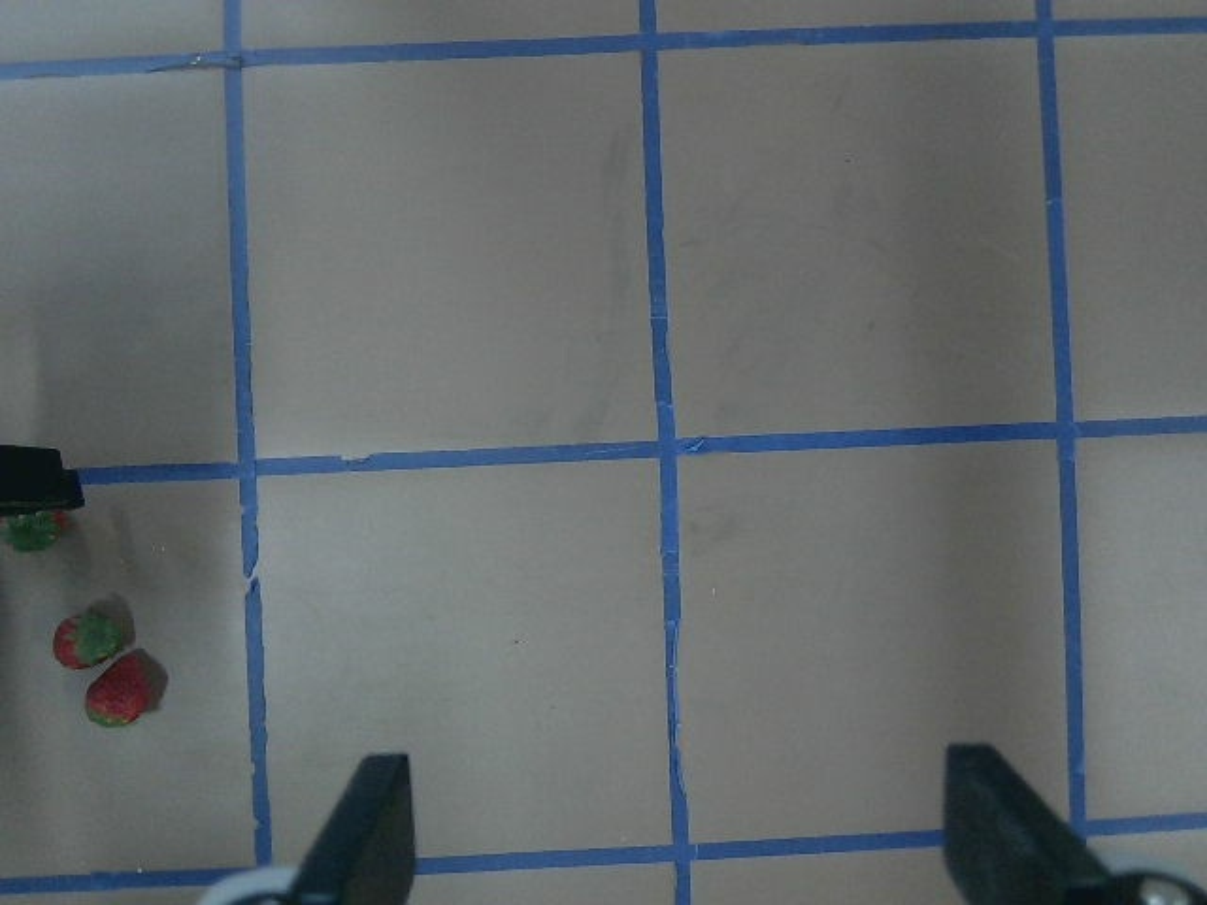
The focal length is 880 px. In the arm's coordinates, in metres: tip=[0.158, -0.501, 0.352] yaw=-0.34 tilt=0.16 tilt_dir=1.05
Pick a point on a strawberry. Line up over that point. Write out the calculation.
Strawberry: at (89, 636)
Where the gripper would land: (618, 588)
Gap right in the picture ≈ -0.293 m
Gap up in the picture ≈ -0.017 m
Picture right, in the arm's axes = (cos(yaw), sin(yaw)) = (cos(-0.34), sin(-0.34)) = (0.943, -0.333)
Picture up, in the arm's axes = (-sin(yaw), cos(yaw)) = (0.333, 0.943)
Move = gap right × picture right + gap up × picture up = -0.293 × (0.943, -0.333) + (-0.017) × (0.333, 0.943) = (-0.282, 0.082) m
Target = tip + move = (0.158, -0.501) + (-0.282, 0.082) = (-0.124, -0.419) m
Distance to move = √((-0.282)² + 0.082²) = 0.294 m
Lined up before the move (within 0.02 m)? 0.294 ≥ 0.02, so no
